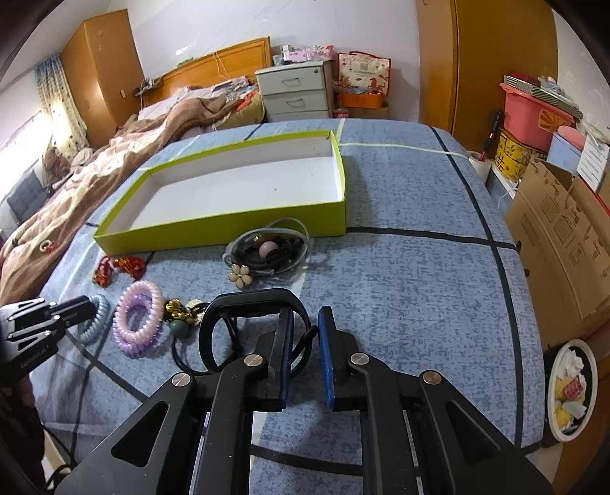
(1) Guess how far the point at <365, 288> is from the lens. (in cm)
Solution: The camera is 14.5 centimeters from the point at <365, 288>.
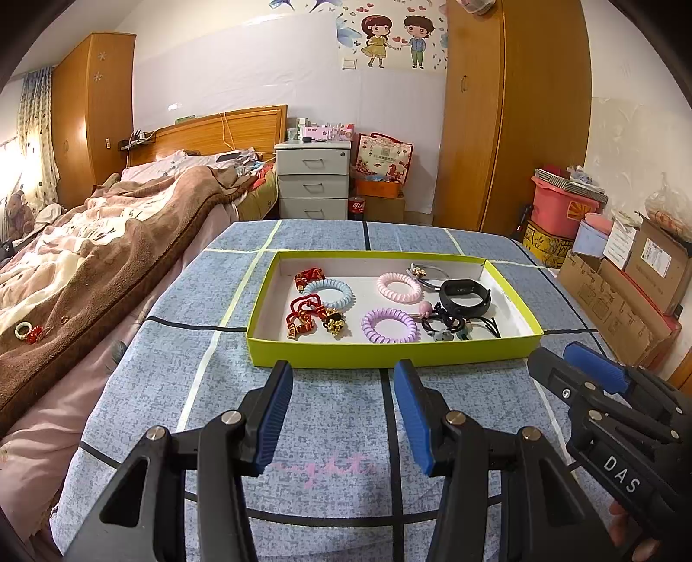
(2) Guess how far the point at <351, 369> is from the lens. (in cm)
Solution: The camera is 21.7 centimeters from the point at <351, 369>.
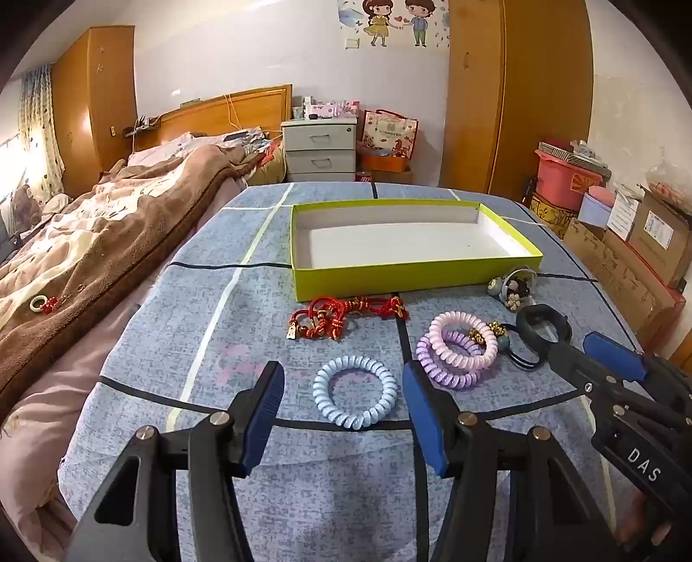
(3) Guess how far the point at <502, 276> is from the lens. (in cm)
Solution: The camera is 24.1 centimeters from the point at <502, 276>.
